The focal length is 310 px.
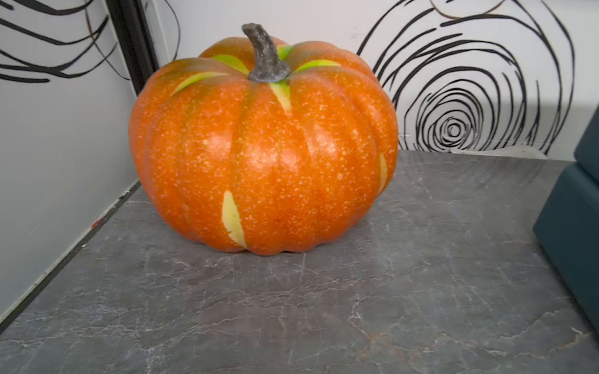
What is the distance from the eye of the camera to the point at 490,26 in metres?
0.398

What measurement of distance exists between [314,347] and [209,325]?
7.8cm

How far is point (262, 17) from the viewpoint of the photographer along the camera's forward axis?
43.9cm

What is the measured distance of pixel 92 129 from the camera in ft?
1.295

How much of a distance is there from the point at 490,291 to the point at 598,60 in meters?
0.361

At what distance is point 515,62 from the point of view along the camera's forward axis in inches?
16.12

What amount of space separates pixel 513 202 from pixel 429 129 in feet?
0.553

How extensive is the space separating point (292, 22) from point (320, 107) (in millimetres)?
266

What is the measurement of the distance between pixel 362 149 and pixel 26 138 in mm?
316

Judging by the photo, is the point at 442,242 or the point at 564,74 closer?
the point at 442,242

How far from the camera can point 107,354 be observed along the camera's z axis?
0.684 feet

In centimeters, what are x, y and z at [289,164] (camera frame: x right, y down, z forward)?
(-0.5, -1.3, 20.7)

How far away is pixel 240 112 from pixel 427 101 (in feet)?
1.083

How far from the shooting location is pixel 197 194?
213mm

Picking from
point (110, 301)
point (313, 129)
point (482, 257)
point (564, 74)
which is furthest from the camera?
point (564, 74)

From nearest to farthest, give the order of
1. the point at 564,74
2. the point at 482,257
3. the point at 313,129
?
the point at 313,129
the point at 482,257
the point at 564,74

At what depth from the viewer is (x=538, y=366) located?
0.186 meters

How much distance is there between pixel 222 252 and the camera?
282 mm

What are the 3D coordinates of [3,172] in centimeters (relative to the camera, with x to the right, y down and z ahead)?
(-25.9, -1.0, 30.0)

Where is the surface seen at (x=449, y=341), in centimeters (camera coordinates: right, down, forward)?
(10.6, 10.3, 20.4)

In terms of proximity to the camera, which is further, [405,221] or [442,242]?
[405,221]

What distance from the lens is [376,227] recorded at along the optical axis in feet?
0.998

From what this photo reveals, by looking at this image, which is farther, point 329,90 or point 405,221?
point 405,221
